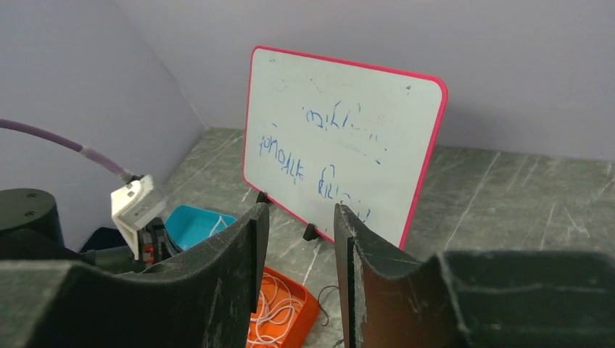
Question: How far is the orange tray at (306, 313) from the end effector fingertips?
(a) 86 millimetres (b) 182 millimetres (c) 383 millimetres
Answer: c

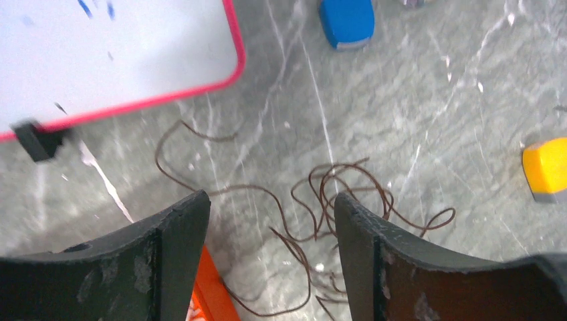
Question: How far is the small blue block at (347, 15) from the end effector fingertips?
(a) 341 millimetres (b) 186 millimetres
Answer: b

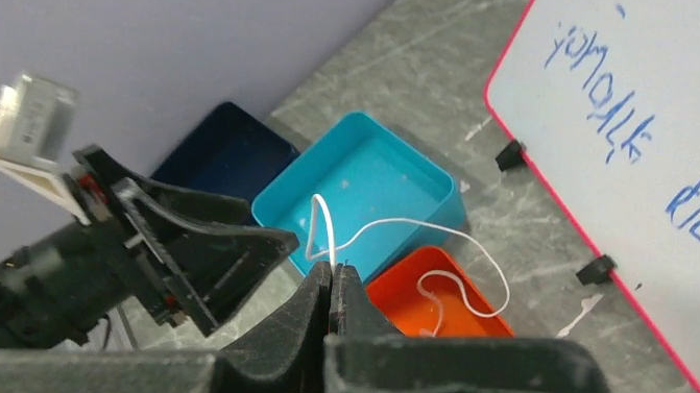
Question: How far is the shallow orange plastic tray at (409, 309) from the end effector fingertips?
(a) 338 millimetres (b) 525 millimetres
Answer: a

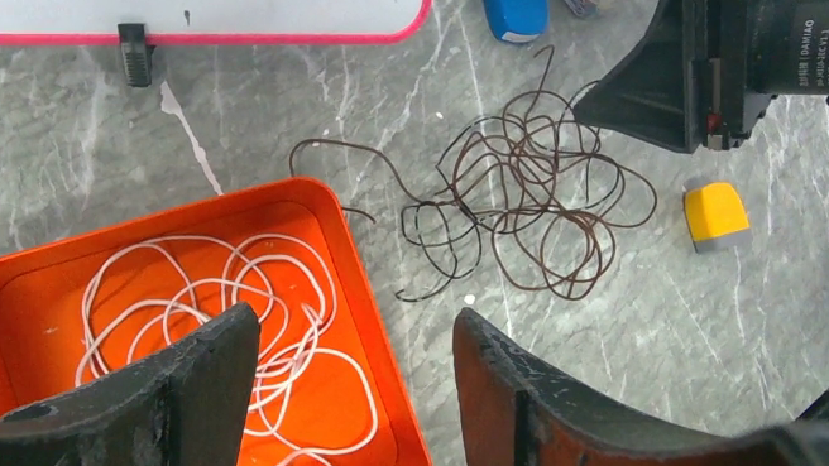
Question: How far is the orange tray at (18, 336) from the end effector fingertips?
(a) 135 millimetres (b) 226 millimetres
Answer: b

